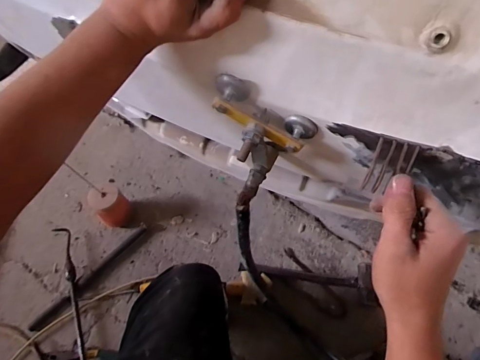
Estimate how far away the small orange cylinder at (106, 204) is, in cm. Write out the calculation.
Edges: (91, 188), (123, 226)
Real size ≈ 13.8 cm
Size in the image = √((123 − 91)² + (226 − 188)²) = 50 px
Focal length ≈ 350 px
Distance from the camera = focal length × real size / size in the image = 350 × 13.8 / 50 = 96.6 cm
